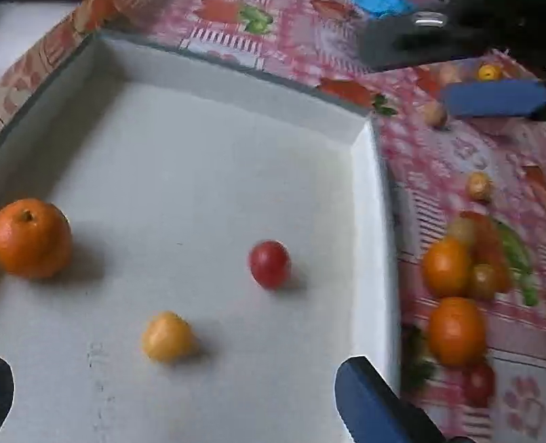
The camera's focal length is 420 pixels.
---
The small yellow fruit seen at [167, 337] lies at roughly 16 cm from the camera.
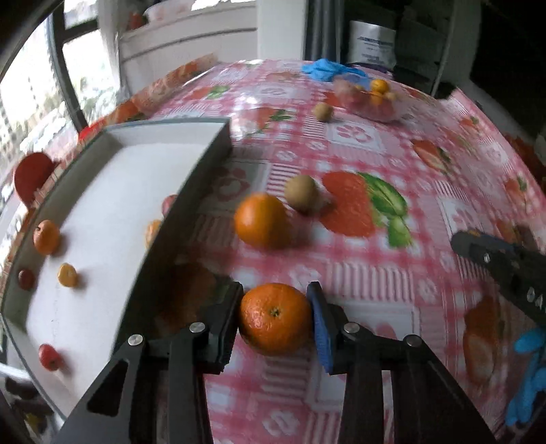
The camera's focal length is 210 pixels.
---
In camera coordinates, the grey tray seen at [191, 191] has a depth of 15 cm.
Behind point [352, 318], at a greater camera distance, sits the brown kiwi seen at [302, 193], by 3 cm.
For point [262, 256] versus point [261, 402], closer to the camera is point [261, 402].
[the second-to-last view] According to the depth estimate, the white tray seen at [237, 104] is 30 cm from the camera.
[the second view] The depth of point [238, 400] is 9 cm.
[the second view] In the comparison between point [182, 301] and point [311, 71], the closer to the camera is point [182, 301].
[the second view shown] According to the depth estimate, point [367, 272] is 14 cm from the camera.
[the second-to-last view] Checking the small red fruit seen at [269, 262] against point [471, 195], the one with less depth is the small red fruit seen at [269, 262].
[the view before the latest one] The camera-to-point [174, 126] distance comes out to 27 cm.
